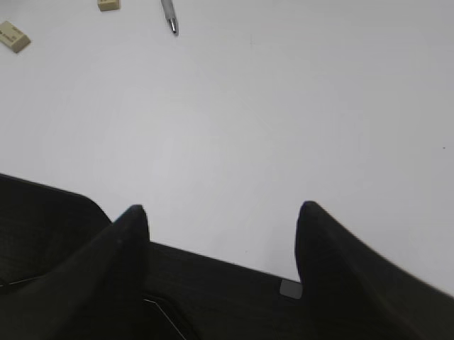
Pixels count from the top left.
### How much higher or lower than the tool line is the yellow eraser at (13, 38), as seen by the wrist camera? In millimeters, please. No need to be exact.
Up 34 millimetres

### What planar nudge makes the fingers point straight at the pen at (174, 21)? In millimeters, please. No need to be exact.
Left 50 millimetres; up 50 millimetres

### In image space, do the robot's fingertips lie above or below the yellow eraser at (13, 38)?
Below

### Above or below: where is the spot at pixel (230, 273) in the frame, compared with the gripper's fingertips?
Below

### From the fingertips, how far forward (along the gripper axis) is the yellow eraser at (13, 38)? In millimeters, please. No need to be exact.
About 295 millimetres

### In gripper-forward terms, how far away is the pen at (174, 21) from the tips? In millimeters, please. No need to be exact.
About 315 millimetres

